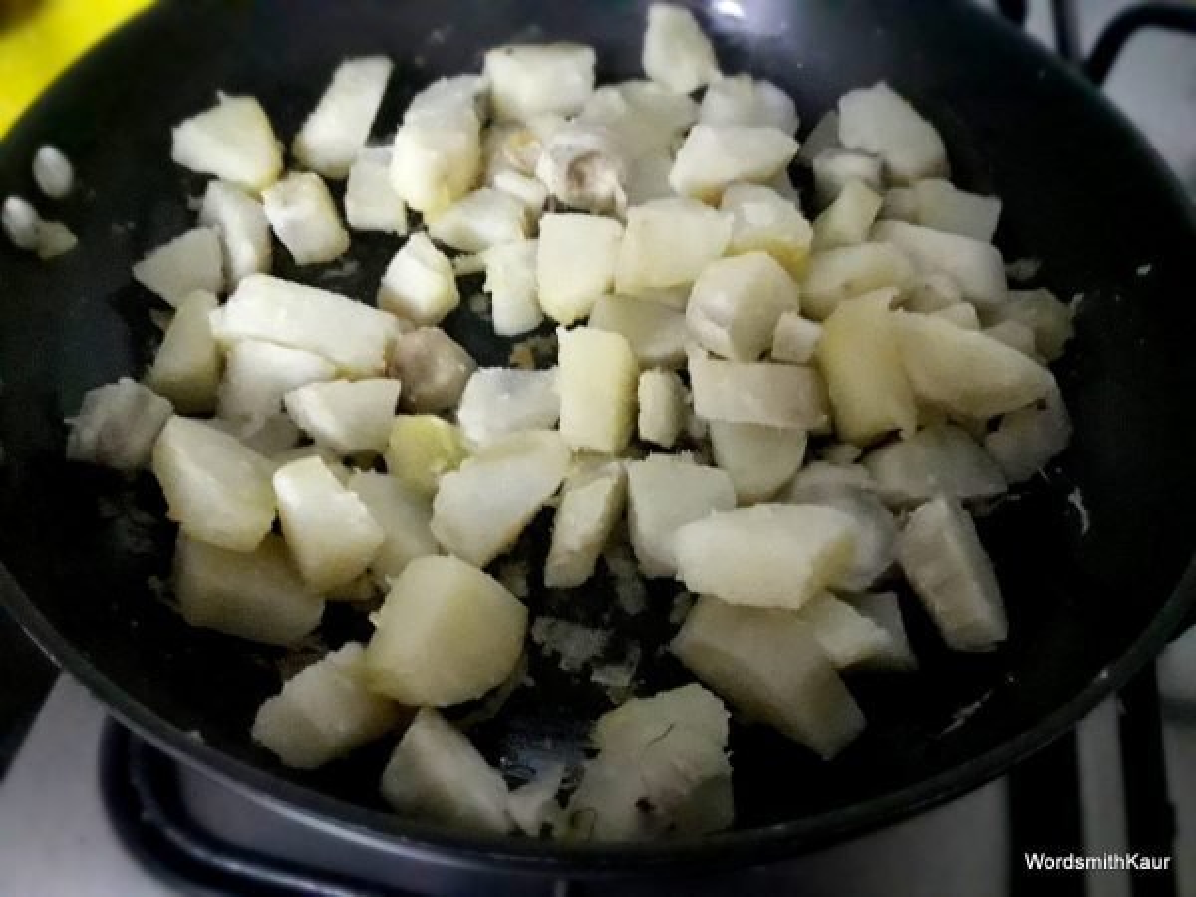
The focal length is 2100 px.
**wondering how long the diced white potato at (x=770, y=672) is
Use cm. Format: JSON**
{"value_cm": 4.0}

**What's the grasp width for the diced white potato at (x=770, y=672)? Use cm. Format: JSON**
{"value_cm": 2.1}

